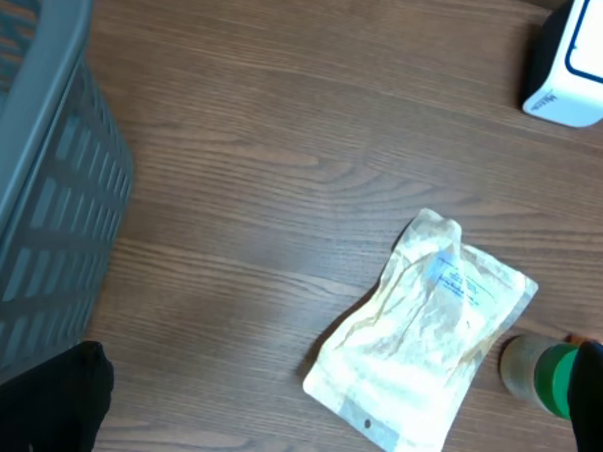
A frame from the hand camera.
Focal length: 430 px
Query: does the beige pouch fall within 20 centimetres of gripper tips
Result: no
